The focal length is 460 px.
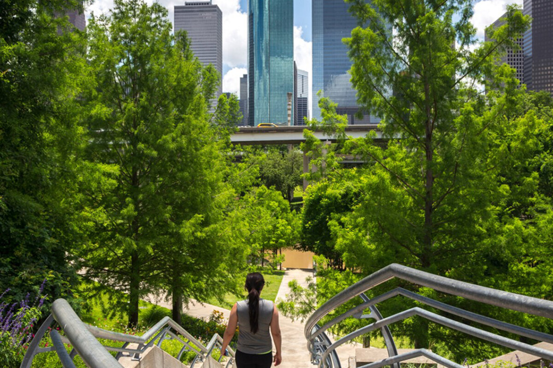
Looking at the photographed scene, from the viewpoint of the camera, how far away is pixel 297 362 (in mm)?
14484

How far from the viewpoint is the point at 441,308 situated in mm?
2504

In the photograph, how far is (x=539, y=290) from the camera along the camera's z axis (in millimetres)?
8891

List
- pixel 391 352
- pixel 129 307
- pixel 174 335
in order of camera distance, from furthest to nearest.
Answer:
pixel 129 307
pixel 174 335
pixel 391 352

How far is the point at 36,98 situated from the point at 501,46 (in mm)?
9606

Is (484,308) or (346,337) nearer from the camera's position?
(346,337)

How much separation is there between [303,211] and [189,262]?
26528 millimetres

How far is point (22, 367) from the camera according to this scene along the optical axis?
224 cm

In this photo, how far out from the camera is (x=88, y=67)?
34.9 ft

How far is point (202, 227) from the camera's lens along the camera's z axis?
1392 cm

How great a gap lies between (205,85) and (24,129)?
9.30 meters

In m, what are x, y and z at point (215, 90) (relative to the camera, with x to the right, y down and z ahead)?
(-2.42, -3.72, 18.14)

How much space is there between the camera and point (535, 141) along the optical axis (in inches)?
374

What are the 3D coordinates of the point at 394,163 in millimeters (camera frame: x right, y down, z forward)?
(2611, -445, 10148)

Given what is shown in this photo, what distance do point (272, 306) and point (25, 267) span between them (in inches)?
213

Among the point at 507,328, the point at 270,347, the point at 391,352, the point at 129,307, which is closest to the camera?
the point at 507,328

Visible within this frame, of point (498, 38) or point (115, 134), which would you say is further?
point (115, 134)

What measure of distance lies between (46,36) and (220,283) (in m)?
8.59

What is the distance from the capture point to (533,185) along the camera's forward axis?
31.9 ft

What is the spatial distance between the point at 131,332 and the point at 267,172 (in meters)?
65.6

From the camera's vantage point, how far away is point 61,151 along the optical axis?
32.8 feet

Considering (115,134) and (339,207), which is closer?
(115,134)

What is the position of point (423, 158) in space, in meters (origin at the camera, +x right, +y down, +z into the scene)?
(3.24, -0.57, 10.09)
